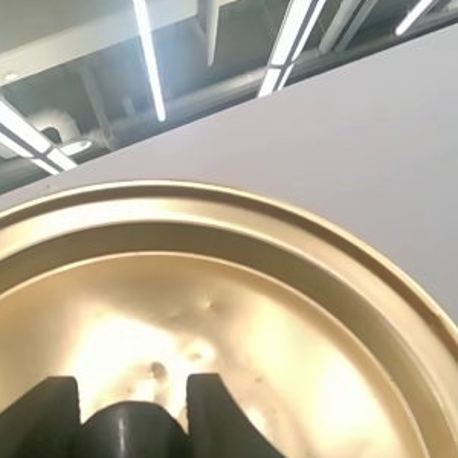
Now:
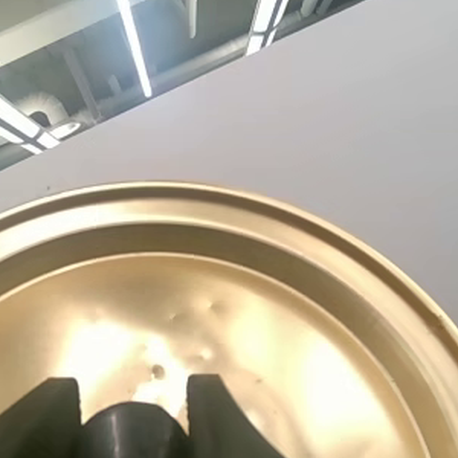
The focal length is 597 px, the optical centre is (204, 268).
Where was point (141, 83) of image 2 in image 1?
[155, 106]
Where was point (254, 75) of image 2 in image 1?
[283, 110]
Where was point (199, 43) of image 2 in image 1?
[215, 72]
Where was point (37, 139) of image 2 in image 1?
[47, 155]
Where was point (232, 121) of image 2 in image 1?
[256, 158]
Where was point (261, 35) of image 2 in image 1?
[279, 69]
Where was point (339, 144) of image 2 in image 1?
[372, 192]
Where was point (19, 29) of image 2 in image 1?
[37, 45]
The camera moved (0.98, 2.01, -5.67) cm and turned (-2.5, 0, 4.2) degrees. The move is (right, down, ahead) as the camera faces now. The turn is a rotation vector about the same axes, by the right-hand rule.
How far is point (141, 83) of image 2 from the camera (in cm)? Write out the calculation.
In image 1: (155, 106)
Lens distortion: small
Without the rotation = (155, 106) rotated by (2.5, 0, -4.2) degrees = (142, 82)
Parallax in x = 142 - 141 = 1 px, too small to triangulate
Depth by eye ≈ 439.1 cm
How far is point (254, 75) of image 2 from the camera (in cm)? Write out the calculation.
In image 1: (283, 110)
Lens distortion: small
Without the rotation = (283, 110) rotated by (2.5, 0, -4.2) degrees = (271, 76)
Parallax in x = 271 - 254 = 17 px
Pixels from centre = 271 - 204 = 67 px
Depth = (focal length · move right - pixels from centre · move ahead) / parallax = (597 · 0.98 - 67 · (-5.67)) / 17 = (585.06 - (-379.89)) / 17 = 964.95 / 17 = 56.8 cm
